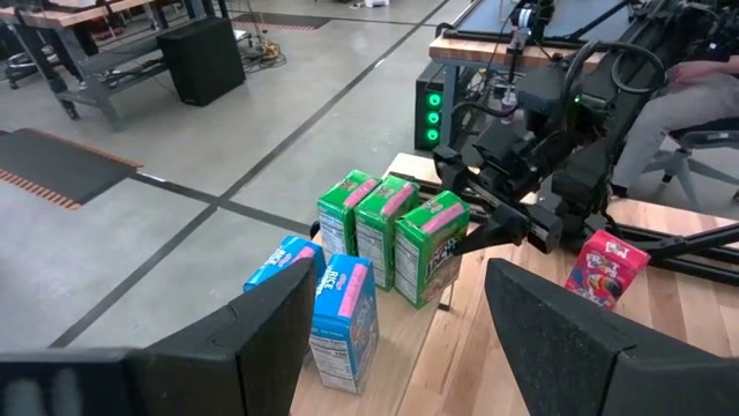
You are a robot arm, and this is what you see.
Q: Let me know the depth of the spot at 193,291. (Unit: m) Reply in plain English.
A: I'd say 1.71 m.
Q: Compute the depth of the spot at 243,202 in camera coordinates. (Unit: m) Reply in plain English.
A: I'd say 2.21 m.
Q: How far does the spot at 243,202 sit from the spot at 193,291? (Unit: m) Reply in plain English.
A: It's about 0.65 m.
Q: Next: the spot at 647,385 or the spot at 383,235, which is closer to the camera? Reply in plain English.
A: The spot at 647,385 is nearer the lens.
Q: Quick sanity check: the spot at 388,105 more than 1.4 m out from the camera?
A: Yep.
Q: How far is the spot at 80,306 away from the spot at 647,385? (Unit: m) Reply in plain English.
A: I'd say 2.15 m.
Q: Depth order question: does the spot at 80,306 come after the spot at 460,280 going away from the camera?
A: Yep.
